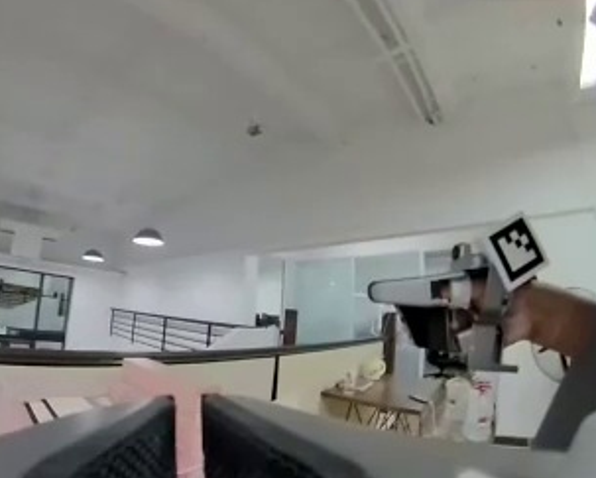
As far as I can tell, the surface at (150, 115) is 3.3 m from the camera.
From the viewpoint of this photo, the surface at (343, 99) is 3.5 m away.
The nearer to the camera, of the surface at (429, 203) and the surface at (408, 32), is the surface at (408, 32).
Depth-wise, of the surface at (294, 4) and the surface at (36, 124), the nearer is the surface at (294, 4).
The real-world distance between the surface at (294, 4) and the surface at (408, 32) is approximately 1.0 m.
Seen from the camera, the surface at (378, 109) lies at a depth of 3.7 m.
The estimated distance from the surface at (150, 115) to the surface at (378, 109) is 2.8 m.
The surface at (343, 99) and the surface at (36, 124) are 4.0 m apart.
